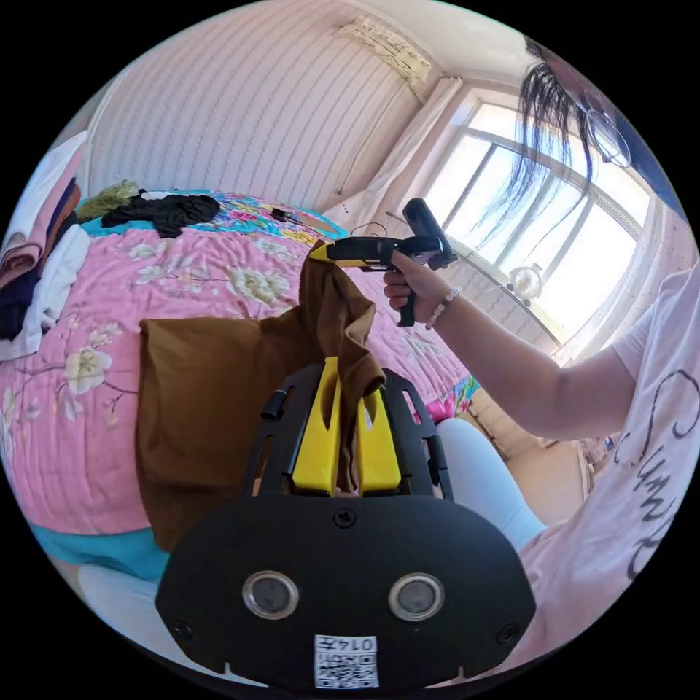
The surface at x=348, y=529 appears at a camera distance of 4.3 cm.
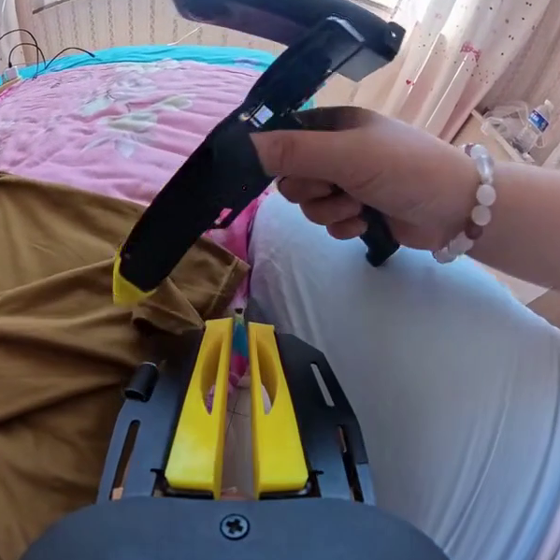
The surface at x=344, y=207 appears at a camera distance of 14.2 cm.
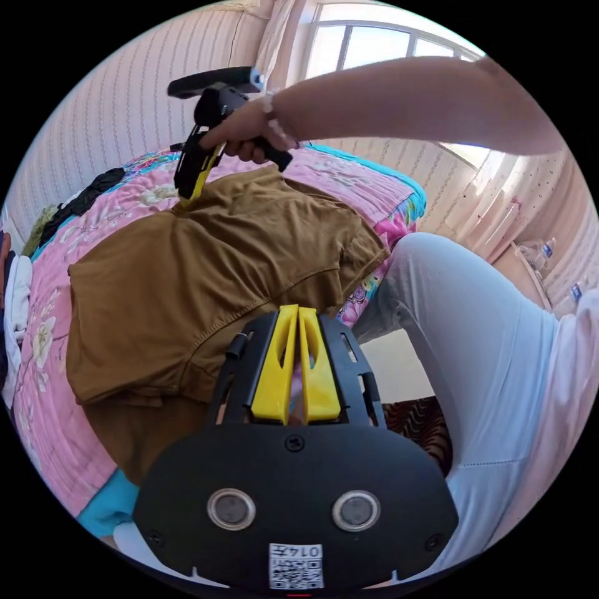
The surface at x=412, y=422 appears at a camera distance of 20.3 cm.
